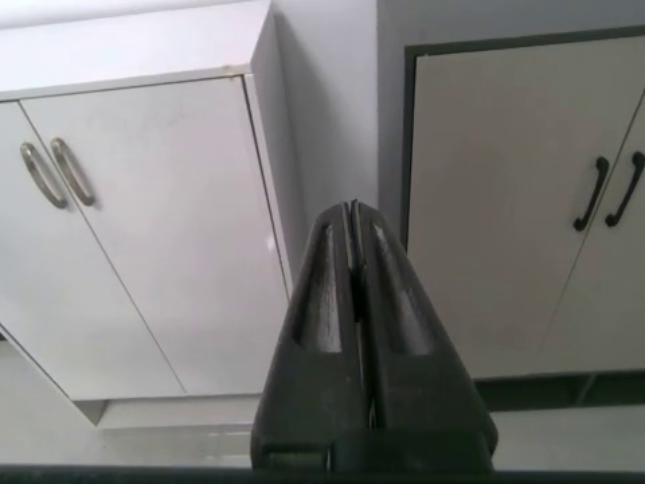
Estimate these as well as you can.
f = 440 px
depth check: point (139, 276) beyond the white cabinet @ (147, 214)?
Yes
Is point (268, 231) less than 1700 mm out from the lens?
Yes
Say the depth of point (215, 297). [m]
0.844
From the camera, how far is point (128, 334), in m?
0.930
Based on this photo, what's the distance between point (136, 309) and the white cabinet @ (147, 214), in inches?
11.4
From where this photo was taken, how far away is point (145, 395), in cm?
109.1
